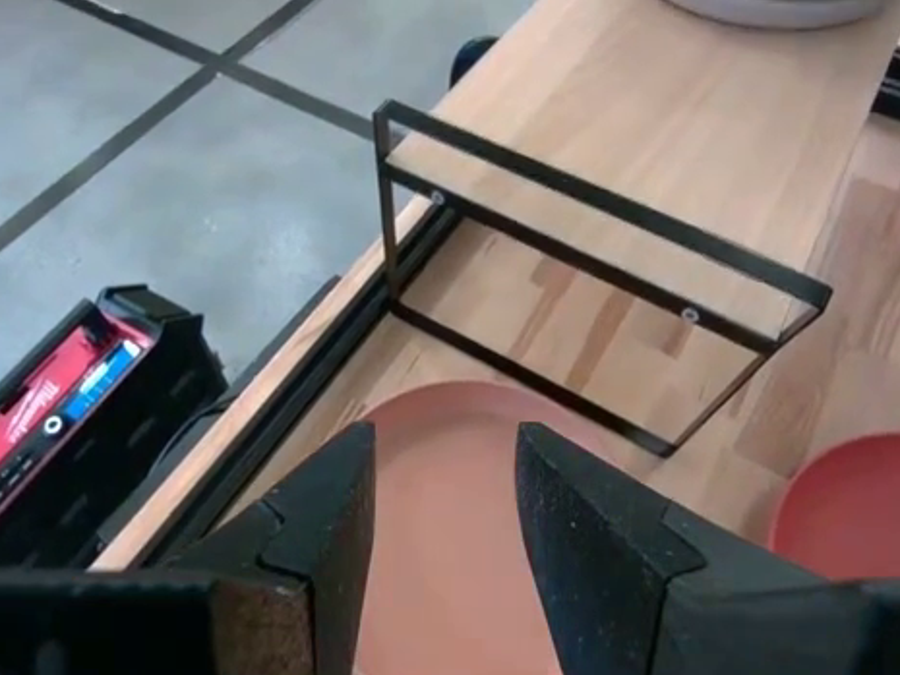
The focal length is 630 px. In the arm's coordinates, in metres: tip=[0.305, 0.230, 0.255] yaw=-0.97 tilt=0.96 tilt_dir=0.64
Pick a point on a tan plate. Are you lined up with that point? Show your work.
Tan plate: pixel (455, 627)
Going straight down, the gripper lands at: (444, 666)
Error right in the picture ~ 0.007 m
Error up in the picture ~ 0.019 m
Picture right, in the arm's axes = (cos(yaw), sin(yaw)) = (cos(-0.97), sin(-0.97)) = (0.565, -0.825)
Picture up, in the arm's axes = (-sin(yaw), cos(yaw)) = (0.825, 0.565)
Move = error right * picture right + error up * picture up = 0.007 * (0.565, -0.825) + 0.019 * (0.825, 0.565) = (0.020, 0.005) m
Target = tip + move = (0.305, 0.230) + (0.020, 0.005) = (0.325, 0.235) m
Length of the move = sqrt(0.020**2 + 0.005**2) = 0.021 m
Lined up (within 0.02 m)? 0.021 >= 0.02, so no
